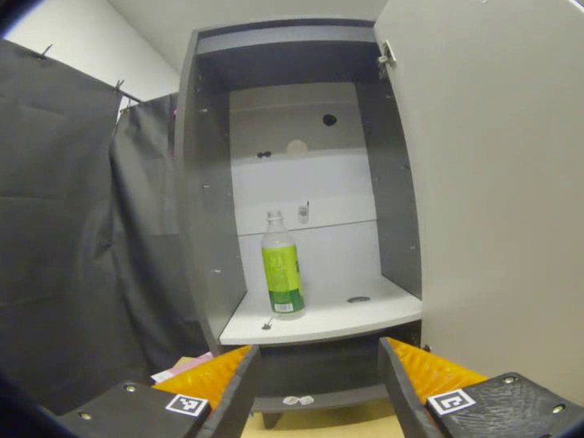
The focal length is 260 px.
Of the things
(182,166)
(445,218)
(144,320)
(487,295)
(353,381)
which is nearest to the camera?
(487,295)

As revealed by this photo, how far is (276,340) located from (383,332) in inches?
16.39

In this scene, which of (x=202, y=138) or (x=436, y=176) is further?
(x=202, y=138)

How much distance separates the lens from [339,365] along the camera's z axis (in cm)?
54.4

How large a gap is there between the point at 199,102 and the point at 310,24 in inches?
12.74

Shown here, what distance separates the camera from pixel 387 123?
48.8cm

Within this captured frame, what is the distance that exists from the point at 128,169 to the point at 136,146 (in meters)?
0.15

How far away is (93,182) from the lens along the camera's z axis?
3.117 feet

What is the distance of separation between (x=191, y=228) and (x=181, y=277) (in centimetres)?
75.4

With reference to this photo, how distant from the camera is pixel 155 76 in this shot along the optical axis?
2.12 metres

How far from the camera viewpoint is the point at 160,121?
1173 millimetres

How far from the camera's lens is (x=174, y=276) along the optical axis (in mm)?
1019

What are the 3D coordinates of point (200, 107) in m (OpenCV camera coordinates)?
(-0.190, -0.251, 0.452)

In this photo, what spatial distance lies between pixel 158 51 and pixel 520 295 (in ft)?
11.45

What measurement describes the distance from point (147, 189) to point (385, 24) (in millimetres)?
1179

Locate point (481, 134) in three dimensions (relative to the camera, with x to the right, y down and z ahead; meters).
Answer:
(0.213, -0.108, 0.220)

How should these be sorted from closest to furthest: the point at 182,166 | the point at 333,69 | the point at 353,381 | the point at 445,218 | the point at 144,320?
the point at 445,218
the point at 182,166
the point at 353,381
the point at 333,69
the point at 144,320

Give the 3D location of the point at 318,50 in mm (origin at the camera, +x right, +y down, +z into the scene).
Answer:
(52, -439, 471)

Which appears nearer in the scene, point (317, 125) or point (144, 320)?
point (317, 125)

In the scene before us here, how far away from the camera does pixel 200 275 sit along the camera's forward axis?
395mm

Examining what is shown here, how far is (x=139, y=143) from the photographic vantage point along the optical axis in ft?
3.72

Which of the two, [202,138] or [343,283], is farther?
[343,283]

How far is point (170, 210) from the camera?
1.07 meters
